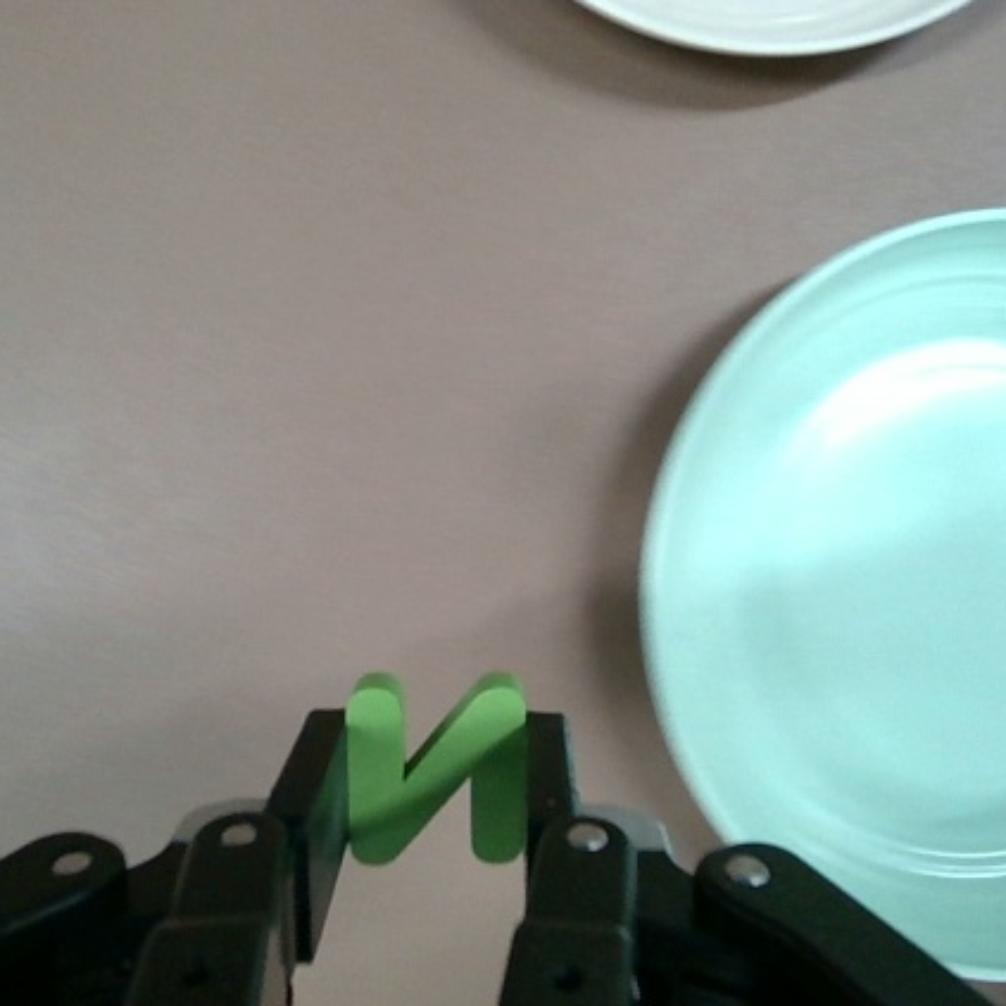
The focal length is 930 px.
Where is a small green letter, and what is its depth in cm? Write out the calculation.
Pixel: (476, 745)
Edge pixels: (350, 768), (524, 768)
Apparent size = 524 - 350 = 174 px
Physical size ≈ 2.8 cm
Distance from the camera = focal length × physical size / apparent size = 930 × 2.8 / 174 = 15.0 cm
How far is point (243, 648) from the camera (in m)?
0.250
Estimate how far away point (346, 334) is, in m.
0.252
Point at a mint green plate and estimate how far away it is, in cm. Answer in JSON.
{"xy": [947, 541], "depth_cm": 25.3}
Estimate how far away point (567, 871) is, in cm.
11.2
